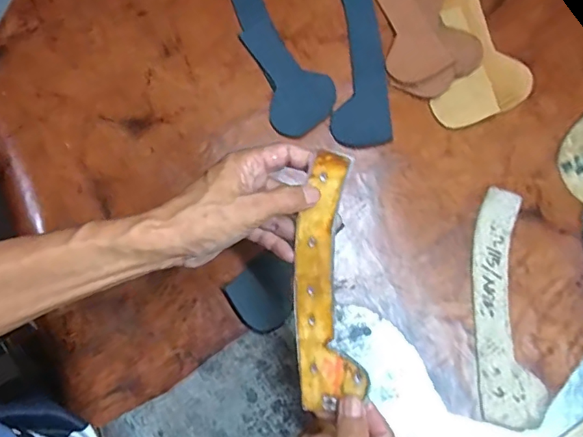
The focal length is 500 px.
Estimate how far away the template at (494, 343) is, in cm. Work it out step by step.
Endpoints: (490, 187), (519, 430)
Physical span ≈ 22.1 cm
Span in the image = √((519 − 490)² + (430 − 187)²) = 245 px
Depth = focal length × physical span ÷ span in the image = 500 × 22.1 ÷ 245 = 45.1 cm
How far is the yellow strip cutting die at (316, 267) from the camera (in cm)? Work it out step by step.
Endpoints: (314, 158), (336, 407)
Physical span ≈ 19.3 cm
Span in the image = √((336 − 314)² + (407 − 158)²) = 250 px
Depth = focal length × physical span ÷ span in the image = 500 × 19.3 ÷ 250 = 38.6 cm
